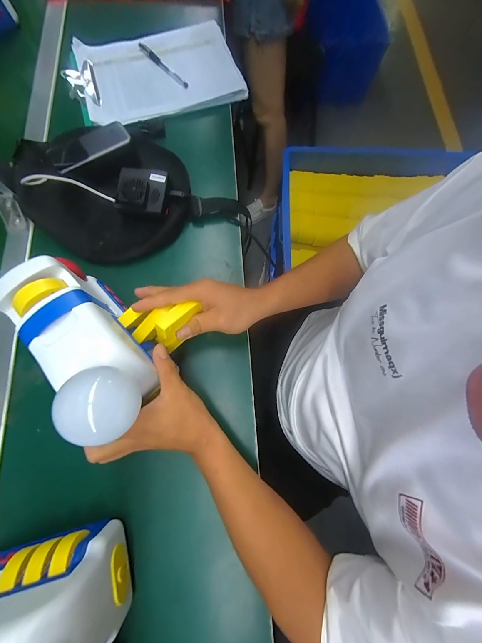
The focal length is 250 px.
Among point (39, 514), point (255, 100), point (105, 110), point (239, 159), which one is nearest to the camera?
point (39, 514)

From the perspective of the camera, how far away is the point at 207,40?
0.53m

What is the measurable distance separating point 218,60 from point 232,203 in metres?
0.34

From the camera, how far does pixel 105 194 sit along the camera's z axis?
402 mm

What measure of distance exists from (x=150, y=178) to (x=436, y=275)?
41.6cm

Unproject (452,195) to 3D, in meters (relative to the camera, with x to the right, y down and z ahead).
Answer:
(0.175, -0.104, 0.209)

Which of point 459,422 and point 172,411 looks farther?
point 172,411

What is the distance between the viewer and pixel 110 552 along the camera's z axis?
28.5cm

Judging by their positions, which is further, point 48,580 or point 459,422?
point 48,580

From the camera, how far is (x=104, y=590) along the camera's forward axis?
26.2 centimetres

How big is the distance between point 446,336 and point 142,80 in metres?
0.66

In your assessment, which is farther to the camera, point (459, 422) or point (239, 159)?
point (239, 159)

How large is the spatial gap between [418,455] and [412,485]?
28mm

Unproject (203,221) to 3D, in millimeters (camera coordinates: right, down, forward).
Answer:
(-64, -173, 435)

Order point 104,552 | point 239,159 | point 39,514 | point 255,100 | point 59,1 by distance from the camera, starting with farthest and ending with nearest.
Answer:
point 239,159 > point 255,100 > point 59,1 > point 39,514 > point 104,552

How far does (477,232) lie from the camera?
181mm

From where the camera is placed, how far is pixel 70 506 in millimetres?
394

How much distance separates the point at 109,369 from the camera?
0.21m

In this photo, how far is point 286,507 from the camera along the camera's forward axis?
314 millimetres

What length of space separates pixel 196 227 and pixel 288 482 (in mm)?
492

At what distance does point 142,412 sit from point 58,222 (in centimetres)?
32.6

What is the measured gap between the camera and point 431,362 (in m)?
0.21

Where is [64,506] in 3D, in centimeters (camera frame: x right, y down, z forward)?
(-27.2, 28.5, 38.9)
